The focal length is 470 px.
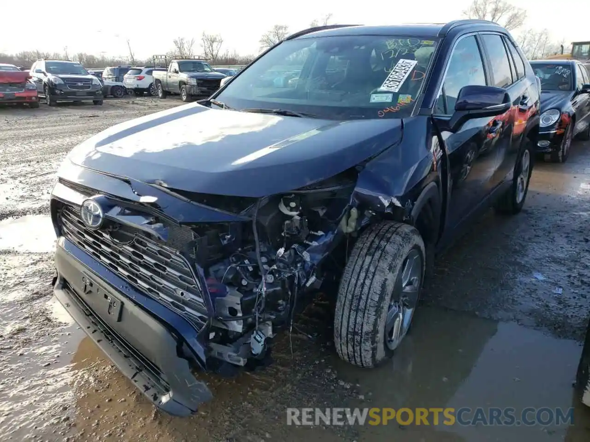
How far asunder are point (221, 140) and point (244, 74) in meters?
1.60

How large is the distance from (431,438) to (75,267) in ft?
6.61

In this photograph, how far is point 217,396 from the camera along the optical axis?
8.30 feet

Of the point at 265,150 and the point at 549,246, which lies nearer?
the point at 265,150

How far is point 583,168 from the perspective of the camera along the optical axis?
302 inches

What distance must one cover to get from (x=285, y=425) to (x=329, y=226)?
3.37ft

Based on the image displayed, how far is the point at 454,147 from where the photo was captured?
2.99m

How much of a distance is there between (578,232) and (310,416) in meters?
3.87

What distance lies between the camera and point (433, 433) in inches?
90.8

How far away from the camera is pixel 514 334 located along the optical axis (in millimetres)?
3084

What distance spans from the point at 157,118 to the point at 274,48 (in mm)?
1462

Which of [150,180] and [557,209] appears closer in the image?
[150,180]

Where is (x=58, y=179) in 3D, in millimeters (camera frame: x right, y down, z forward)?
(-1304, -230, 2566)

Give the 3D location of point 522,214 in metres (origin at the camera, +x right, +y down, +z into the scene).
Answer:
(2.64, -0.07, 5.38)

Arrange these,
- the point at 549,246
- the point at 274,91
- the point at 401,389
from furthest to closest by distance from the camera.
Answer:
the point at 549,246, the point at 274,91, the point at 401,389

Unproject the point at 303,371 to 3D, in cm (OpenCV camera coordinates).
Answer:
(5, 88, 271)

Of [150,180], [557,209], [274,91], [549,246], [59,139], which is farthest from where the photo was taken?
[59,139]

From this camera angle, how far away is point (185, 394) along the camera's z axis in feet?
6.46

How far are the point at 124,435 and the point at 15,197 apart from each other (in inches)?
189

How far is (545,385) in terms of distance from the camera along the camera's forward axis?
102 inches

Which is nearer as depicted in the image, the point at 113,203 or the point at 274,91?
the point at 113,203

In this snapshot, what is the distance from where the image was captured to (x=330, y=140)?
2.33m

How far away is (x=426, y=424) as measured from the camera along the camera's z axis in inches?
93.0
